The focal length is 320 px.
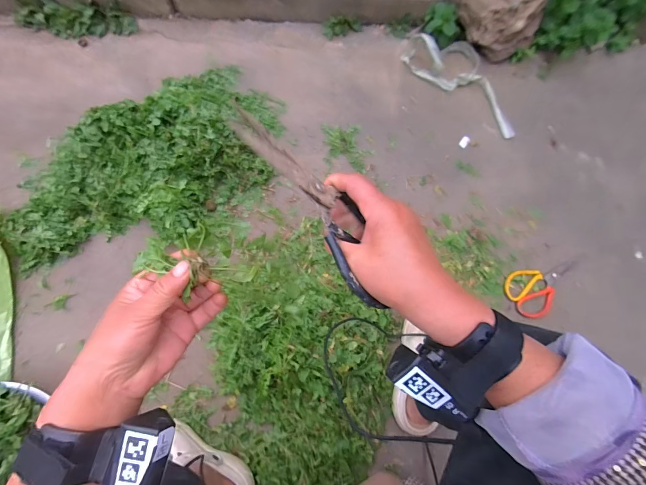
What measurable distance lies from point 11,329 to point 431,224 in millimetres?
997

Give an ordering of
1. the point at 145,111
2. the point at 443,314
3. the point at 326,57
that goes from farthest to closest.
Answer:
the point at 326,57 > the point at 145,111 > the point at 443,314

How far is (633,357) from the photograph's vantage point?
0.695 meters

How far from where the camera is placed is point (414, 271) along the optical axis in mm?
227

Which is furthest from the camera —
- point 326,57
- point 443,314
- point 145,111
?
point 326,57

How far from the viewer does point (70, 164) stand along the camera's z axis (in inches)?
28.12

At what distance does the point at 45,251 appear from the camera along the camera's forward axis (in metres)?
0.724

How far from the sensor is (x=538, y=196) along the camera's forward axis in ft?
2.529

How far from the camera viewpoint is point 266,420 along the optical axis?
0.652 metres

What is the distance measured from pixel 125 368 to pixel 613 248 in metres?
0.965

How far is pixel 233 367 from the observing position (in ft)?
2.168

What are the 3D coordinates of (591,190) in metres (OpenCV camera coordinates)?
(0.658, -0.126, 0.774)

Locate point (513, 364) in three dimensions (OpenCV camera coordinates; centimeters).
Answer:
(12.9, 8.2, 21.3)

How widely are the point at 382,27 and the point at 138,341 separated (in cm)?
103.5

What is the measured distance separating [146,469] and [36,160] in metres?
0.970

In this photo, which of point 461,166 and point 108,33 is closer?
point 461,166

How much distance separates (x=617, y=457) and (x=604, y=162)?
86.0 centimetres

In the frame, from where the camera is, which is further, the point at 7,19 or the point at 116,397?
the point at 7,19

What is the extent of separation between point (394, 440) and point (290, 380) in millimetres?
248

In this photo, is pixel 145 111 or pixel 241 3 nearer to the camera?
pixel 145 111

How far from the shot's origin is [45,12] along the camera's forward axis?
3.066ft

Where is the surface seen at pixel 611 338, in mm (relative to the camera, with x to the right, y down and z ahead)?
(635, 212, 697)

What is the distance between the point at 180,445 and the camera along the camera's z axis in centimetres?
60.7
